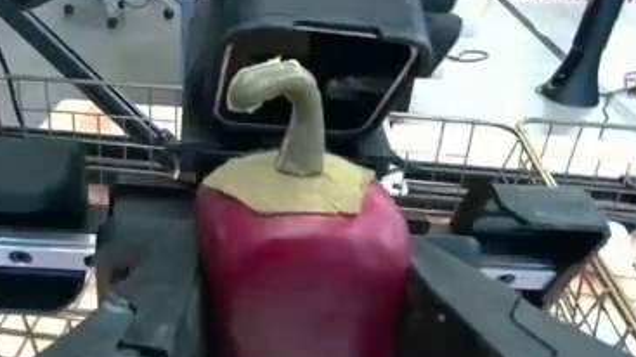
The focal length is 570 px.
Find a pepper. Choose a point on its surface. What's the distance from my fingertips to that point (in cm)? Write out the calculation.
Where the fingertips would meet: at (292, 256), depth: about 10.9 cm
Pepper: at (300, 226), depth: about 8.3 cm
Ahead = object depth - fingertip depth = 8.3 - 10.9 = -2.6 cm
Right of the fingertips: about -0.1 cm
Down from the fingertips: about -0.9 cm
Total distance = sqrt(ahead^2 + right^2 + down^2) = sqrt((-2.6)^2 + (-0.1)^2 + (-0.9)^2) = 2.8 cm
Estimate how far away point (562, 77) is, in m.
2.82
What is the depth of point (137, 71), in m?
2.82
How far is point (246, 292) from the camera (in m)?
0.08
